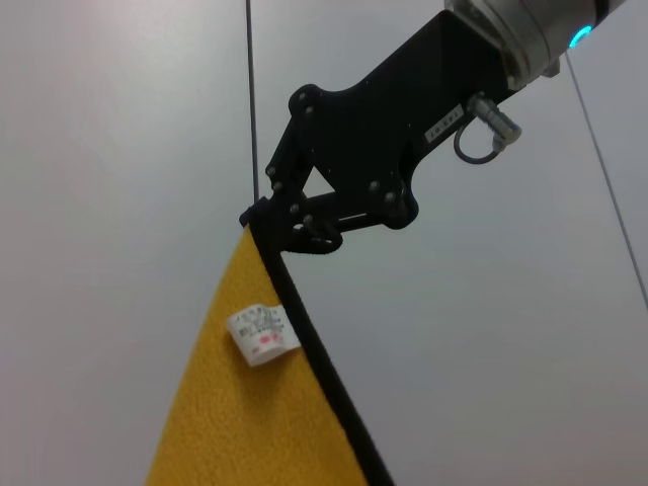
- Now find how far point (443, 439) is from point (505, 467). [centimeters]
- Looks like 5.3 cm.
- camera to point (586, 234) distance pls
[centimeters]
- The depth is 57.7 cm.
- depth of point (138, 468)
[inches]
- About 15.9 in.
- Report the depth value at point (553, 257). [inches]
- Depth: 21.8 in.
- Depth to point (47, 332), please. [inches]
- Around 16.7 in.
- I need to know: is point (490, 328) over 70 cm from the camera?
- no
